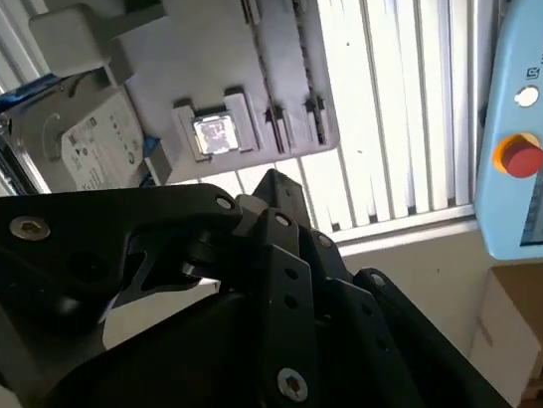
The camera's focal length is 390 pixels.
Prompt: Which lies at a shorter distance from the camera: the spot at 178,194 or the spot at 7,2?
Response: It looks like the spot at 178,194 is nearer.

Prompt: how far apart the spot at 132,43 and the spot at 7,2
Report lengths in cm.
Response: Around 10 cm.

Prompt: How far is the spot at 386,90 from me, looking through this camera? Report lengths in cm.
Response: I'd say 34 cm.

Prompt: The spot at 103,150 — depth? Report lengths in cm.
Response: The spot at 103,150 sits about 29 cm away.

Prompt: Find the distance between the spot at 132,43 and the camera. Report lengths in cm.
Response: The depth is 32 cm.

Prompt: Compare the spot at 475,146 with the spot at 56,189: which one is closer to the camera?
Response: The spot at 56,189 sits closer.

Prompt: How far is the spot at 103,150 from the spot at 475,146? Report lengths in cm.
Response: Around 32 cm, point to point.

